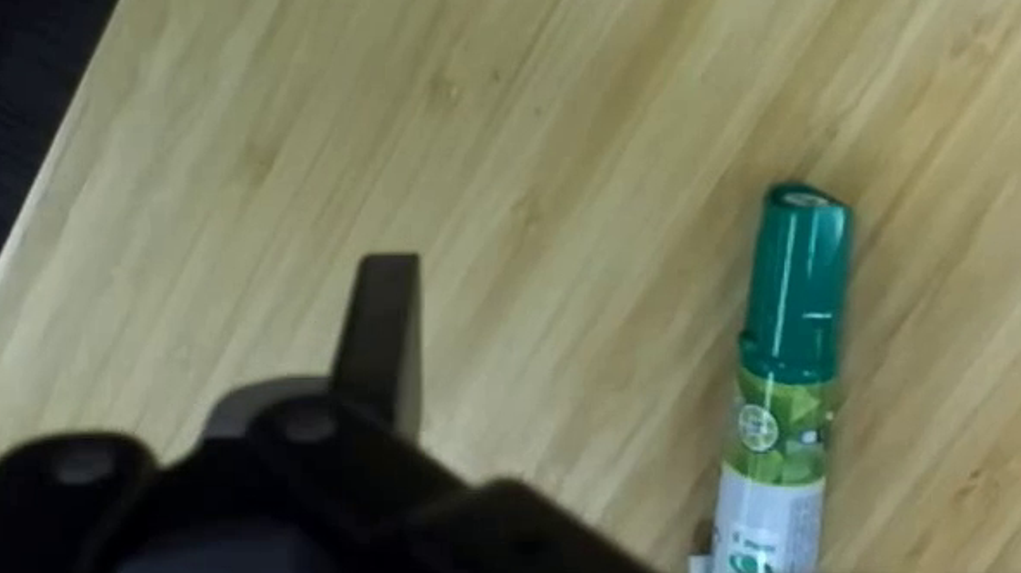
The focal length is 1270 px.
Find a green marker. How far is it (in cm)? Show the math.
Location: (800, 268)
Endpoints: (739, 384), (837, 403)
Apparent span = √((837 - 739)² + (403 - 384)²) = 100 px
Physical span ≈ 1.9 cm
Depth = focal length · physical span / apparent span = 1270 · 1.9 / 100 = 24.1 cm
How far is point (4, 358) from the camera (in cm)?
28.1
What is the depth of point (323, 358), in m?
0.272
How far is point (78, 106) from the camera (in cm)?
26.5
